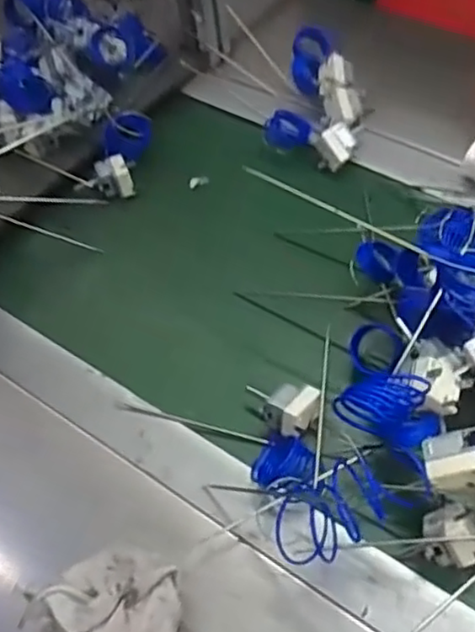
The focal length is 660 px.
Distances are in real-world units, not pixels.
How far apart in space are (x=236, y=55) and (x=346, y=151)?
0.238 meters

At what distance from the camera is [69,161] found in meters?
0.722

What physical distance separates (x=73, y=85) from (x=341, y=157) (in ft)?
0.958

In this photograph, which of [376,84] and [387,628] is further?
[376,84]

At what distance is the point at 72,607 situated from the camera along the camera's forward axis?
16.87 inches

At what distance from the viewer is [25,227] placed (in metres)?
0.675

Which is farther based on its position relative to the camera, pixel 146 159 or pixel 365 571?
pixel 146 159

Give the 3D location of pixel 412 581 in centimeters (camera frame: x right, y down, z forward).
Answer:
(12.0, 18.4, 43.9)

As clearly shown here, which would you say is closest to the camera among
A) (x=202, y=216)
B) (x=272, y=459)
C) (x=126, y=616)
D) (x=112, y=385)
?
(x=126, y=616)

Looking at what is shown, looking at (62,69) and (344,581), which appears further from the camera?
(62,69)

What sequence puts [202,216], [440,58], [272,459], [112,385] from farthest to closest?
1. [440,58]
2. [202,216]
3. [112,385]
4. [272,459]

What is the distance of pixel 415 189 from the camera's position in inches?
26.23

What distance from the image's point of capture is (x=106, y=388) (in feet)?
1.825

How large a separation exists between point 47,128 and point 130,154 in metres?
0.087

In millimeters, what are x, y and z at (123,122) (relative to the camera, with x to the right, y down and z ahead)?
(-118, -203, 722)

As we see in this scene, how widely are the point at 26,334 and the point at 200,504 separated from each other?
8.79 inches

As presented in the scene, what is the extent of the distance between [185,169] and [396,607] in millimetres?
486

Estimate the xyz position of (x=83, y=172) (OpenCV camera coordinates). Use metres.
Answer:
(-0.161, -0.151, 0.727)

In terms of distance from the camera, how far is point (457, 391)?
17.54 inches

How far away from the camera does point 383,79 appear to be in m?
1.221

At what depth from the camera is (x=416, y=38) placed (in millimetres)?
1183

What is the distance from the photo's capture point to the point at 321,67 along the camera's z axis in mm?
723

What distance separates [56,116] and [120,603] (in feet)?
1.630
